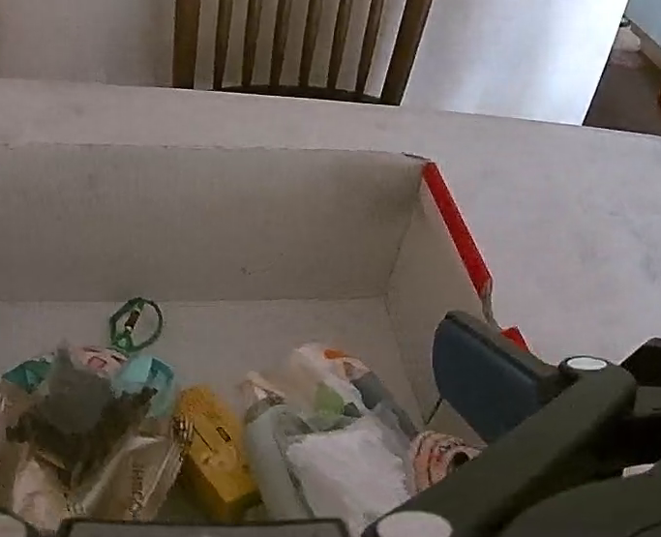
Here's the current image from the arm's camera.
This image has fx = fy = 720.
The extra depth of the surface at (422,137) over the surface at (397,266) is 17.6 cm.
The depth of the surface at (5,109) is 52.1 cm.
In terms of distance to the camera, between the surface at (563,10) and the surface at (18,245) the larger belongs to the surface at (563,10).
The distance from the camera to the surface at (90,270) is 39.0 cm.
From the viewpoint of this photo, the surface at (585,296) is 50.7 cm away.
